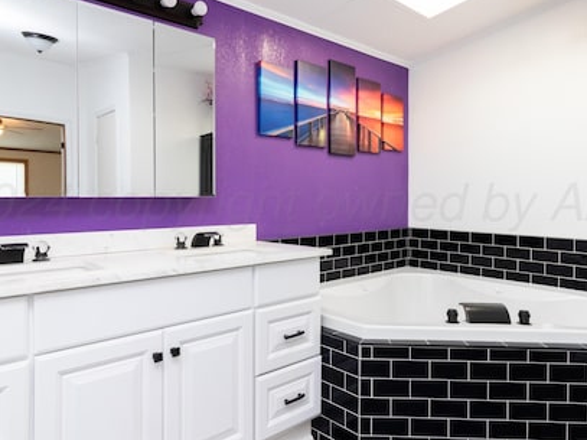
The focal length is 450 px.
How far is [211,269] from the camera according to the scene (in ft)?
5.59

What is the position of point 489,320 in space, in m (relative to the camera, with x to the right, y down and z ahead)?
(1.07, 0.55, 2.50)

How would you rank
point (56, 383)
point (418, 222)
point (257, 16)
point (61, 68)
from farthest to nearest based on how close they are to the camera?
point (418, 222) > point (257, 16) > point (61, 68) > point (56, 383)

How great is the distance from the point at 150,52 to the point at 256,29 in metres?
0.71

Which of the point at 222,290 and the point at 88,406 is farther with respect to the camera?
the point at 222,290

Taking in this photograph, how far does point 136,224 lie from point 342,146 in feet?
4.96

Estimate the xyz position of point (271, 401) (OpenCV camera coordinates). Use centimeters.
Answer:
(-10, 79, 199)

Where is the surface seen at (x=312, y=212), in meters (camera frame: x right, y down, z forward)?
(0.12, -0.05, 2.88)

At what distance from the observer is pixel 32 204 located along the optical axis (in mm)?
1783

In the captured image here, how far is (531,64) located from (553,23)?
10.1 inches

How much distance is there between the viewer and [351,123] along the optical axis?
3.07 metres

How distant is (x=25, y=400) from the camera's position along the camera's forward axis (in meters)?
1.30

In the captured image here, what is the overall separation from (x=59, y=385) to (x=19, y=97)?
108 centimetres

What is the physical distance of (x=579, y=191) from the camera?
277 cm

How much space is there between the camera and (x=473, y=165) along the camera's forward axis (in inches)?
127

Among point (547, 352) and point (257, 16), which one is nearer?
point (547, 352)

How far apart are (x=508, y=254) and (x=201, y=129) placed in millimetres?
2216

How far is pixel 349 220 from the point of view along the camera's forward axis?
3.14 meters

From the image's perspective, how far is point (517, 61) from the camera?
2.97 metres

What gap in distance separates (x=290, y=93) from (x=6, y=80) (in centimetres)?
148

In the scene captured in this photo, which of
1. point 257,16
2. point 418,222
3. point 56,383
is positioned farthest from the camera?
point 418,222

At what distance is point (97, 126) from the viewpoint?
6.19 feet

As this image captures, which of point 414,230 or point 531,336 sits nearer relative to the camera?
point 531,336
